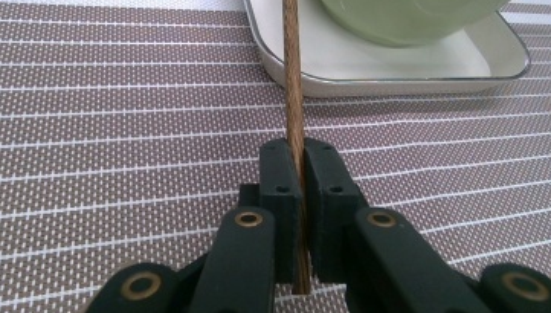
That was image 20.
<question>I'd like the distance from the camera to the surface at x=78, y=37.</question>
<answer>13.9 cm</answer>
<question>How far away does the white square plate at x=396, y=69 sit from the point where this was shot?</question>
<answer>17.2 cm</answer>
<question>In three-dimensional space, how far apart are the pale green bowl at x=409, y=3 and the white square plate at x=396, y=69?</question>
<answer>3.7 cm</answer>
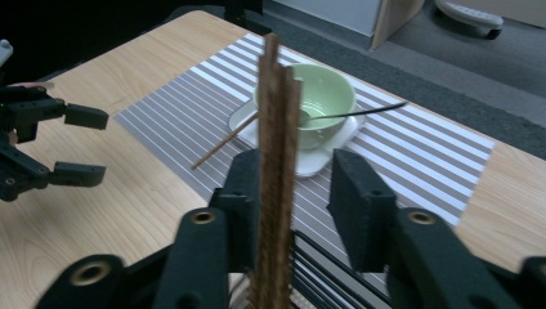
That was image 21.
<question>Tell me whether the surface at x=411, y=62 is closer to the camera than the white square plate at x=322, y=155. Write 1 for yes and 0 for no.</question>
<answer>0</answer>
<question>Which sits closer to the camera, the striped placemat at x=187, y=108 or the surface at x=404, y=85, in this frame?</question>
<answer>the striped placemat at x=187, y=108</answer>
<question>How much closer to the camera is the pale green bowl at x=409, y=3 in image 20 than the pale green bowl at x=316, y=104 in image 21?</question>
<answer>24.4 cm</answer>
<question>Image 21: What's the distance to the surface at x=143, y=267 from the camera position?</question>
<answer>6.1 cm</answer>
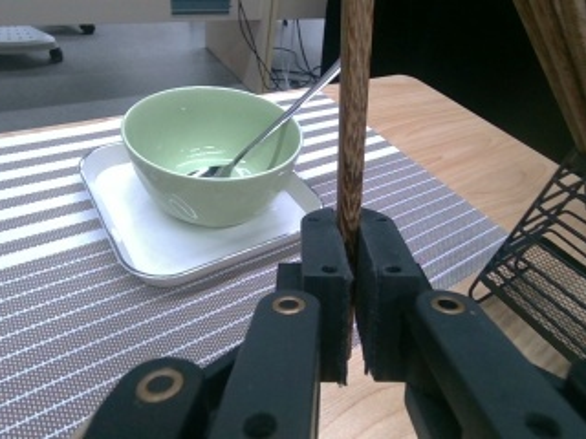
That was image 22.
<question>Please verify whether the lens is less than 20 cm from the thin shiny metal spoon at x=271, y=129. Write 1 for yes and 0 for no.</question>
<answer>0</answer>
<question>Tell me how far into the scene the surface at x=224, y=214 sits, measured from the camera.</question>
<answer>27.0 cm</answer>
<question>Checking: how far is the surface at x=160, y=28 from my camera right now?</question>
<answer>209.9 cm</answer>
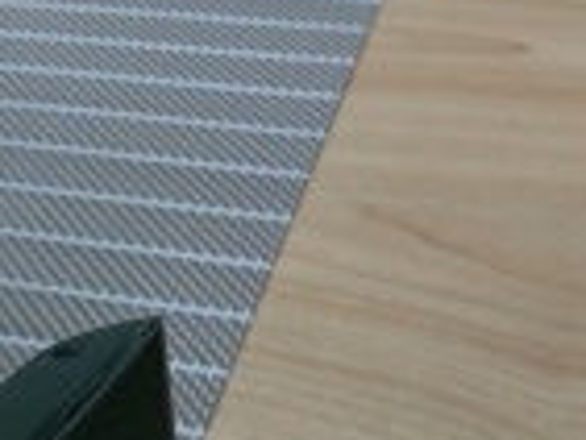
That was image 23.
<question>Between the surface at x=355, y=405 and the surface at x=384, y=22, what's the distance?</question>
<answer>11.0 cm</answer>
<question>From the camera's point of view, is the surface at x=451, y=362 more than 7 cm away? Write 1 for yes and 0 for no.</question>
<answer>1</answer>
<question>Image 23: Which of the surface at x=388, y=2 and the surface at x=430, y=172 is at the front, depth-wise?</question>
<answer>the surface at x=430, y=172</answer>
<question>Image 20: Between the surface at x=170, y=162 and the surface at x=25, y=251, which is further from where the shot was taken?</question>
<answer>the surface at x=170, y=162</answer>
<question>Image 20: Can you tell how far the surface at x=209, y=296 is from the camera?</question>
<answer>5.1 cm</answer>
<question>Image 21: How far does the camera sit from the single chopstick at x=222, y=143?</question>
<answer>34.7 cm</answer>
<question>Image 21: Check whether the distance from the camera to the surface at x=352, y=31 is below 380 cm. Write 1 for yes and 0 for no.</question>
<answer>1</answer>
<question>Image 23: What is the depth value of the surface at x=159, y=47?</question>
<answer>24.0 cm</answer>
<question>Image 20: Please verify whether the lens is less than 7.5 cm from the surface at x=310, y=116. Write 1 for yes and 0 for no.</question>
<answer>0</answer>
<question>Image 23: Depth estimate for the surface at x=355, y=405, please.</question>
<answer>16.0 cm</answer>
